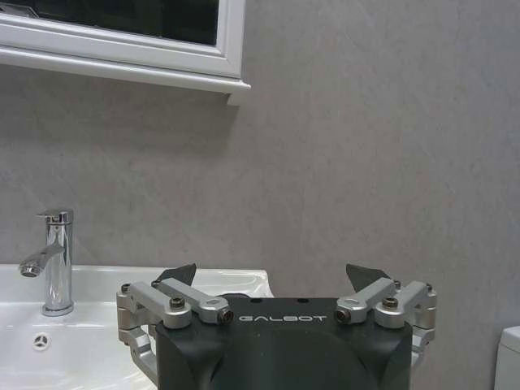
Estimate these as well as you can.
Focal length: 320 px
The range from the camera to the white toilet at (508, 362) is 32.6 inches.
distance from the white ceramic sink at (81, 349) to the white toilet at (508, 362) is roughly 40.3 inches
